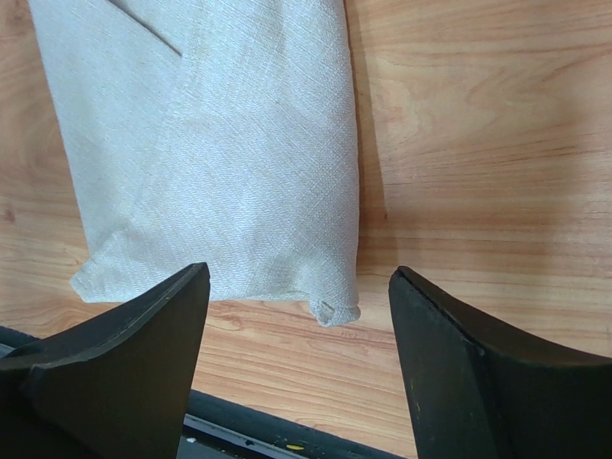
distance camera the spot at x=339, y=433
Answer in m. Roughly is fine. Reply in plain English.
In camera coordinates, the spot at x=339, y=433 has a depth of 0.23 meters.
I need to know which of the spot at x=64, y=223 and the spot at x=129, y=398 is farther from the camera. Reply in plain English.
Of the spot at x=64, y=223 and the spot at x=129, y=398, the one with the larger depth is the spot at x=64, y=223.
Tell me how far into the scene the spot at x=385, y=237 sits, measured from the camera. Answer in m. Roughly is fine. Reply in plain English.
The photo places the spot at x=385, y=237 at a depth of 0.19 meters.
